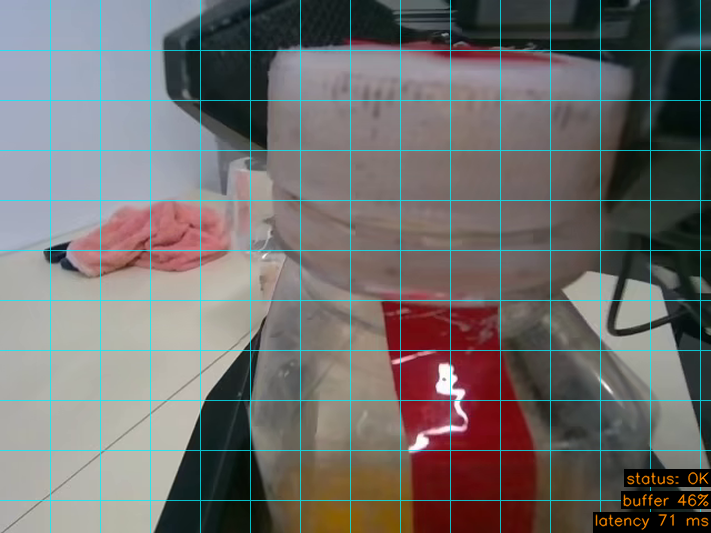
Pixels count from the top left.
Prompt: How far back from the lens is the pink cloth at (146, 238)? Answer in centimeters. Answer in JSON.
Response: {"answer_cm": 55.5}

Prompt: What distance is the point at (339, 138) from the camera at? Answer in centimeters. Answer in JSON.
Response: {"answer_cm": 6.2}

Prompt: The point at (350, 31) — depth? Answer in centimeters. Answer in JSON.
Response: {"answer_cm": 8.1}

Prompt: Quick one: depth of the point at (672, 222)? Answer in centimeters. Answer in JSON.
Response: {"answer_cm": 7.1}

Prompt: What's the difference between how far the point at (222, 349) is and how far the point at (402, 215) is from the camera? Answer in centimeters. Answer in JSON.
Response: {"answer_cm": 34.8}

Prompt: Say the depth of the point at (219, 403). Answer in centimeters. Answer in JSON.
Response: {"answer_cm": 6.7}

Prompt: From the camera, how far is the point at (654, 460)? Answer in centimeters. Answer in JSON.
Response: {"answer_cm": 6.8}

